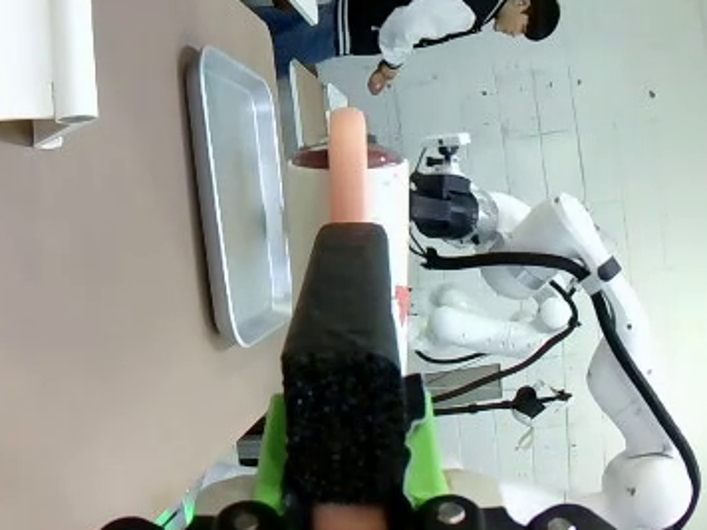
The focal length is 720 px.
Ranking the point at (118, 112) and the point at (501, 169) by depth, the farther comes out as the point at (501, 169).
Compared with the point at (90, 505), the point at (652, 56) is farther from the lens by 3.04 meters.
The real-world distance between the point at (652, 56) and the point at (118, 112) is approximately 3.59 meters.
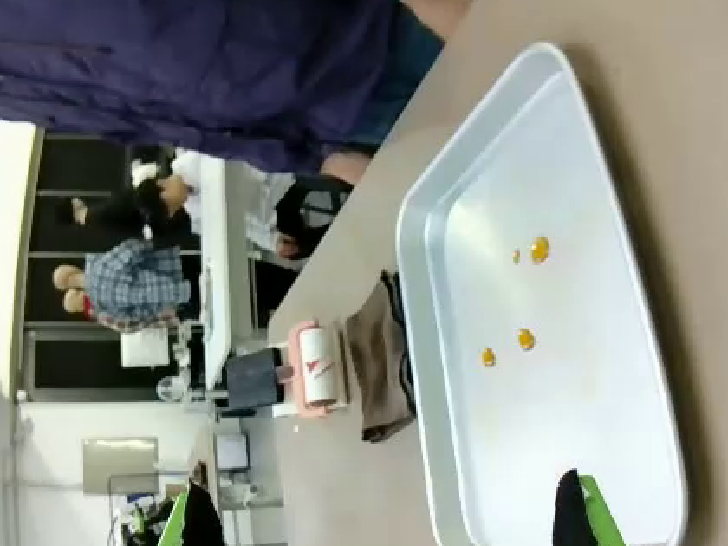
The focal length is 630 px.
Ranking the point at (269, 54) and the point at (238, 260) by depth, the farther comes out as the point at (238, 260).
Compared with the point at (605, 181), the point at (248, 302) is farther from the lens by 1.75 meters.
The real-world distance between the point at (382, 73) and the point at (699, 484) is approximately 0.63 meters.
